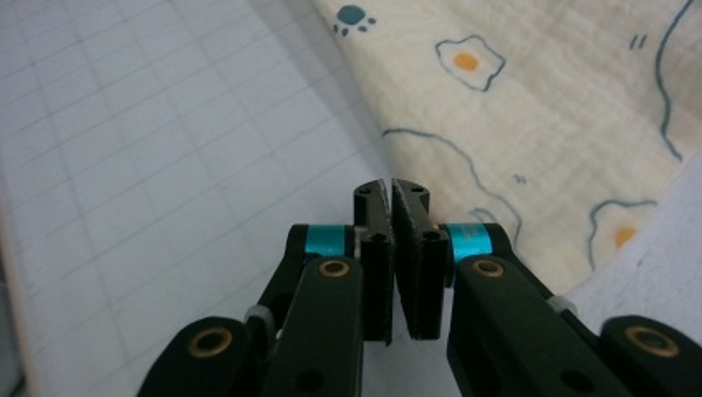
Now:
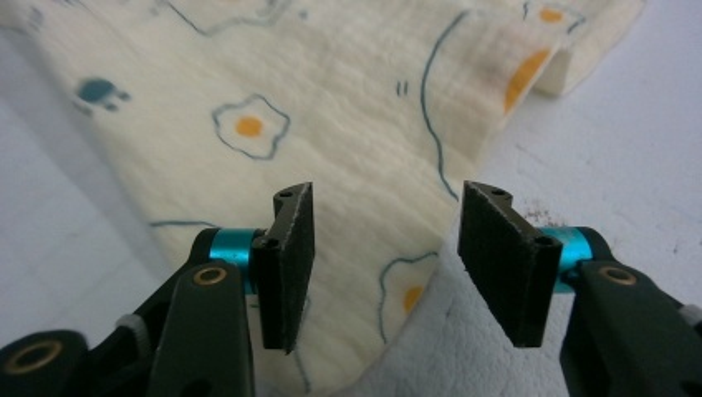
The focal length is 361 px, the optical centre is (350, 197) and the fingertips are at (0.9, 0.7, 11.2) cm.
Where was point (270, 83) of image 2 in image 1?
[492, 25]
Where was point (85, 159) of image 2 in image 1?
[319, 70]
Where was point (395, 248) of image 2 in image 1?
[610, 190]
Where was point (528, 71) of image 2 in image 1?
out of view
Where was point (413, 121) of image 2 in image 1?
[640, 77]
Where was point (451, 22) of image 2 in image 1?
out of view
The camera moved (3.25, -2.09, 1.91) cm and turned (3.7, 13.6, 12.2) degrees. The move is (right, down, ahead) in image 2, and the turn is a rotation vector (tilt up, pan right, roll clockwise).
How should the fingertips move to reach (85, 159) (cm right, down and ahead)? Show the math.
Same point in image 1: (319, 70)
Lens distortion: small
Corrected for the turn = (319, 70) rotated by (-3.7, -13.6, -12.2) degrees = (206, 108)
Disparity in x = 206 - 85 = 121 px
Pixels from centre = 206 - 350 = -144 px
Depth = (focal length × move right - pixels from centre × move ahead) / disparity = (361 × 3.25 - (-144) × 1.91) / 121 = (1173.25 - (-275.04)) / 121 = 1448.29 / 121 = 12.0 cm
Right of the camera = (x - centre x) × depth / focal length = (85 - 350) × 12.0 / 361 = -8.8 cm
Down from the camera = (y - centre y) × depth / focal length = (159 - 197) × 12.0 / 361 = -1.3 cm
Offset = (right, down, depth) - fingertips = (-8.8, -1.3, 12.0) - (0.9, 0.7, 11.2) = (-9.7, -2.0, 0.8) cm
Would closing now pinch that exact spot? no
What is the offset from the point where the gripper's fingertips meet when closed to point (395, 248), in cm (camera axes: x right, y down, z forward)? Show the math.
Same point in image 1: (610, 190)
Lens distortion: small
Corrected for the turn = (610, 190) rotated by (-3.7, -13.6, -12.2) degrees = (493, 173)
Disparity in x = 493 - 395 = 98 px
Pixels from centre = 493 - 350 = 143 px
Depth = (focal length × move right - pixels from centre × move ahead) / disparity = (361 × 3.25 - 143 × 1.91) / 98 = (1173.25 - 273.13) / 98 = 900.12 / 98 = 9.2 cm
Right of the camera = (x - centre x) × depth / focal length = (395 - 350) × 9.2 / 361 = 1.1 cm
Down from the camera = (y - centre y) × depth / focal length = (248 - 197) × 9.2 / 361 = 1.3 cm
Offset = (right, down, depth) - fingertips = (1.1, 1.3, 9.2) - (0.9, 0.7, 11.2) = (0.2, 0.6, -2.0) cm
Would closing now pinch that exact spot? yes
